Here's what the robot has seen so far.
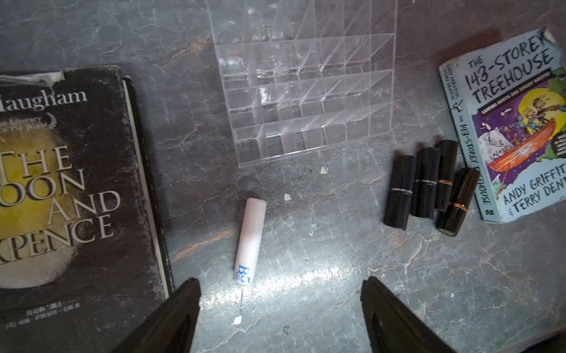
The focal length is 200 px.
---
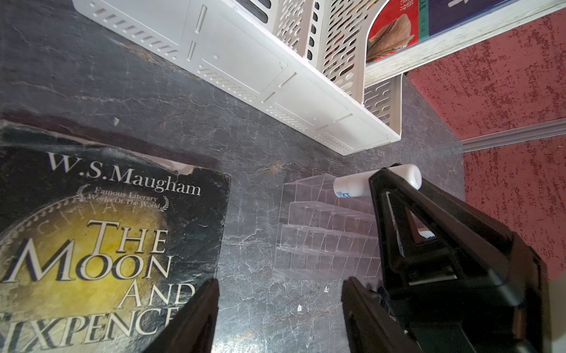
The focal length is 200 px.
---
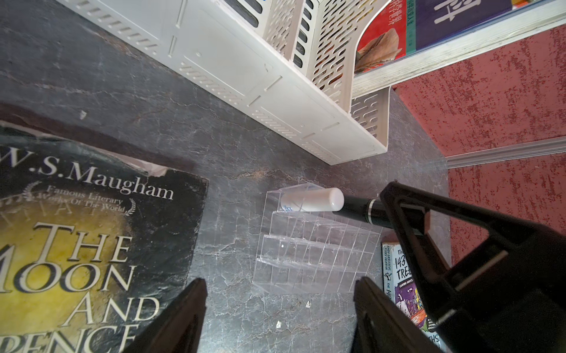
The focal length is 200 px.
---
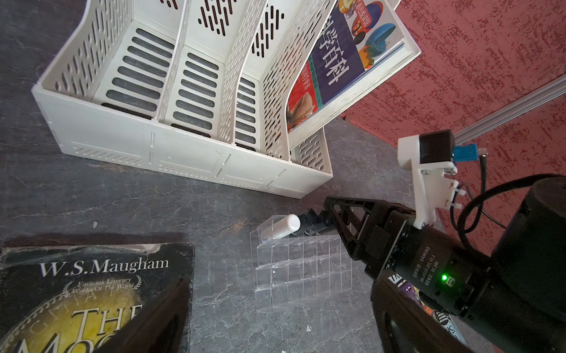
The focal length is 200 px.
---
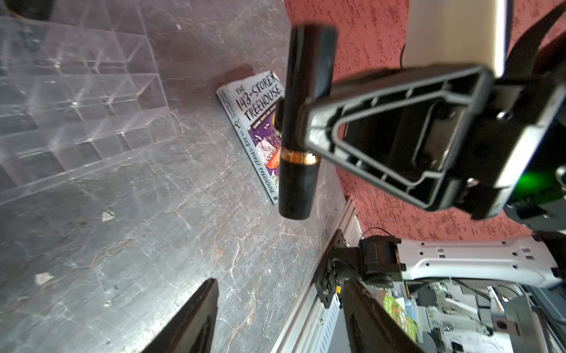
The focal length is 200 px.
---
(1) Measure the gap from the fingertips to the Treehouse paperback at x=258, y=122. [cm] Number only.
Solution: 26.5
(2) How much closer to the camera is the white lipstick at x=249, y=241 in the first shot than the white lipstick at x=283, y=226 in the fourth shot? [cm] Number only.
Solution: 5.0
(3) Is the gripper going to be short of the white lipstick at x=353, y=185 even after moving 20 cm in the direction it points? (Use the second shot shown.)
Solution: No
